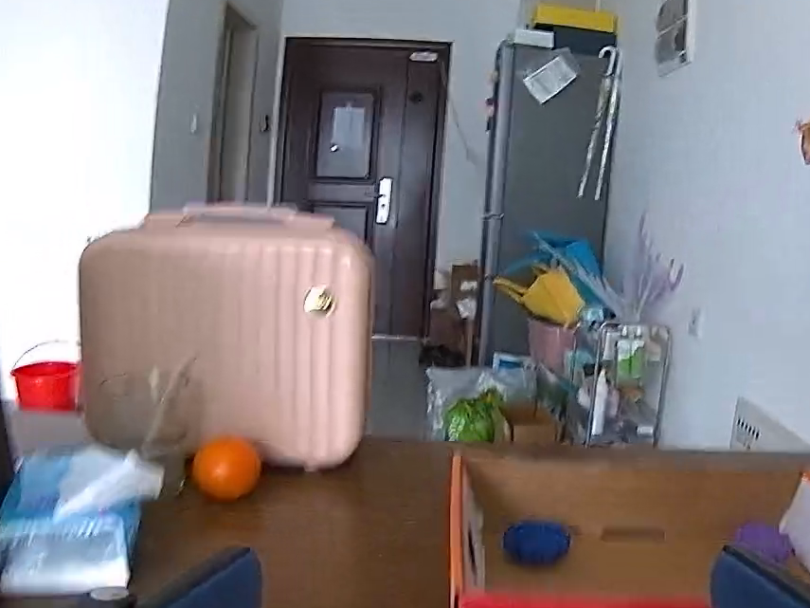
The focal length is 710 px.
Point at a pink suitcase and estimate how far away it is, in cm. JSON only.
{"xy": [263, 297], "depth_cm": 63.9}
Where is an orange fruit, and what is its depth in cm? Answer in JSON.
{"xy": [226, 469], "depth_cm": 59.9}
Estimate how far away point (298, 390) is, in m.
0.67
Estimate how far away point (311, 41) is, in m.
4.47
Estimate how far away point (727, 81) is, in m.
1.89
